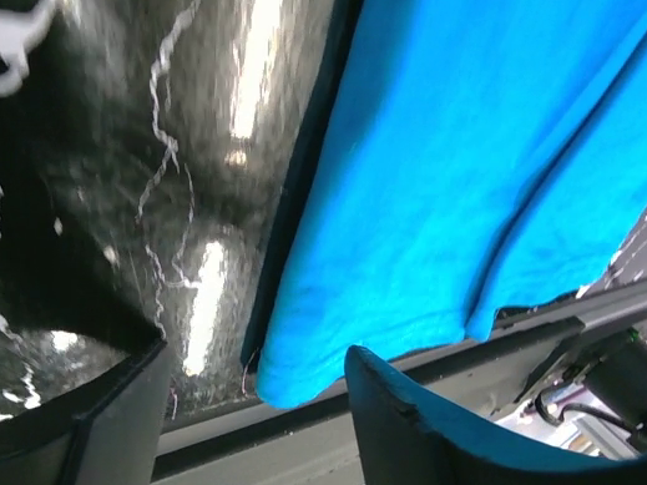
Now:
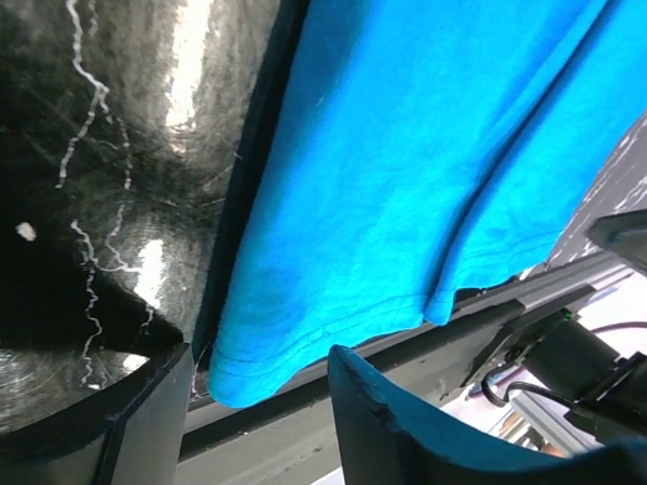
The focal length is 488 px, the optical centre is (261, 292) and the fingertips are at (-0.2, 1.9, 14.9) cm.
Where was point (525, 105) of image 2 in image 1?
[563, 134]
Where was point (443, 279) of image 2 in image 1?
[483, 297]
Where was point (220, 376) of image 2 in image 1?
[266, 379]
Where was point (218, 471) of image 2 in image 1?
[264, 467]
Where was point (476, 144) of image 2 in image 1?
[514, 171]
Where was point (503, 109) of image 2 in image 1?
[539, 139]
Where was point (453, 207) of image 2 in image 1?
[492, 230]
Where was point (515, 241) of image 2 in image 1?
[563, 260]
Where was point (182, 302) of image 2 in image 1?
[234, 313]
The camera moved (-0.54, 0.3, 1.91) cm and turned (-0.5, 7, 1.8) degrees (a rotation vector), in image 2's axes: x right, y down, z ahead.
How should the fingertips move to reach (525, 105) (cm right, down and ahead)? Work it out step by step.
In image 1: (563, 134)
Lens distortion: small
Corrected for the turn = (563, 134) rotated by (0.5, -7, -1.8) degrees = (482, 131)
Parallax in x = 482 − 525 = -43 px
Pixels from centre = 482 − 261 = 221 px
Depth = (focal length × move right − pixels from centre × move ahead) ÷ parallax = (488 × (-0.54) − 221 × 1.91) ÷ (-43) = (-263.52 − 422.11) ÷ (-43) = -685.63 ÷ (-43) = 15.9 cm
Right of the camera ≈ 8.7 cm
Down from the camera ≈ -6.2 cm
From the fingertips = (right, down, depth) − fingertips = (8.7, -6.2, 15.9) − (-0.2, 1.9, 14.9) = (8.9, -8.1, 1.0) cm
Between the fingers? no
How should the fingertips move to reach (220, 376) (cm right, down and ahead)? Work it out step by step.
In image 1: (266, 379)
Lens distortion: small
Corrected for the turn = (266, 379) rotated by (0.5, -7, -1.8) degrees = (209, 376)
Parallax in x = 209 − 220 = -11 px
Pixels from centre = 209 − 261 = -52 px
Depth = (focal length × move right − pixels from centre × move ahead) ÷ parallax = (488 × (-0.54) − (-52) × 1.91) ÷ (-11) = (-263.52 − (-99.32)) ÷ (-11) = -164.2 ÷ (-11) = 14.9 cm
Right of the camera = (x − centre x) × depth ÷ focal length = (220 − 261) × 14.9 ÷ 488 = -1.3 cm
Down from the camera = (y − centre y) × depth ÷ focal length = (376 − 292) × 14.9 ÷ 488 = 2.6 cm
From the fingertips = (right, down, depth) − fingertips = (-1.3, 2.6, 14.9) − (-0.2, 1.9, 14.9) = (-1.1, 0.7, 0.0) cm
Between the fingers? yes
